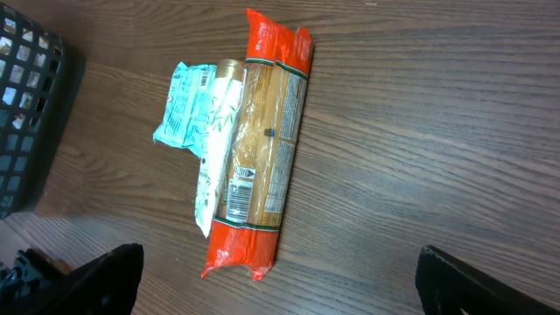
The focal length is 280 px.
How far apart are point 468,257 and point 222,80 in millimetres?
319

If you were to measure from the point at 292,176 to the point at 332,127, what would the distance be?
75 millimetres

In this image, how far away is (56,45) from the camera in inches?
18.91

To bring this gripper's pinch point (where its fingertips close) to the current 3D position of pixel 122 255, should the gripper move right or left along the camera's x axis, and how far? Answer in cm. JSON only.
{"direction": "left", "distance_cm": 4.7}

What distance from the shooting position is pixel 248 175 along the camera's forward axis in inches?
12.13

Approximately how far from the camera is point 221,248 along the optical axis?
29.8 centimetres

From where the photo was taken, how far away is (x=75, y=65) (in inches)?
20.66

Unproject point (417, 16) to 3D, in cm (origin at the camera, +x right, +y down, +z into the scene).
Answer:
(15.4, -15.4, 31.0)

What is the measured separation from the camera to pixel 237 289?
35.1 cm

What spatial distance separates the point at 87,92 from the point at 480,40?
0.611 metres

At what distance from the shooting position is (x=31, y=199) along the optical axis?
1.769 feet

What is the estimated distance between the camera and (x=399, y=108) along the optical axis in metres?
0.305

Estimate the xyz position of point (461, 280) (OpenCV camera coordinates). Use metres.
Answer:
(0.047, 0.032, 0.072)

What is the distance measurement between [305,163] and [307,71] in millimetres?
111

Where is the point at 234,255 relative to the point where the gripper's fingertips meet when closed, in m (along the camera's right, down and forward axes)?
(-0.045, 0.068, 0.202)

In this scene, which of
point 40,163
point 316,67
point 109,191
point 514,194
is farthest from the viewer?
point 40,163

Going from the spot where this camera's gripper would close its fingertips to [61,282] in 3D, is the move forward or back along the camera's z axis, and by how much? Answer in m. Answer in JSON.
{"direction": "back", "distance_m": 0.028}

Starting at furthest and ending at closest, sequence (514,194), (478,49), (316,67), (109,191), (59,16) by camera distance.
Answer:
(59,16) > (109,191) > (316,67) > (478,49) > (514,194)

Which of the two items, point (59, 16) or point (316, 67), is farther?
point (59, 16)

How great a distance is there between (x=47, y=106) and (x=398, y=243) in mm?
592

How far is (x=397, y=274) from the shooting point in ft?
0.933

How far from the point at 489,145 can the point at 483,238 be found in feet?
0.286

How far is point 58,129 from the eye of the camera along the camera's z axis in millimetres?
532

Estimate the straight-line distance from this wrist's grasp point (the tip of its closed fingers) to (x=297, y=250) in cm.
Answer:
24.6

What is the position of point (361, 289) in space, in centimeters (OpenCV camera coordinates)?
(8.8, 13.9, 29.5)

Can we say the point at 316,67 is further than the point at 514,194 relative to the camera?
Yes

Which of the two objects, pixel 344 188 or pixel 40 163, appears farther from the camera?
pixel 40 163
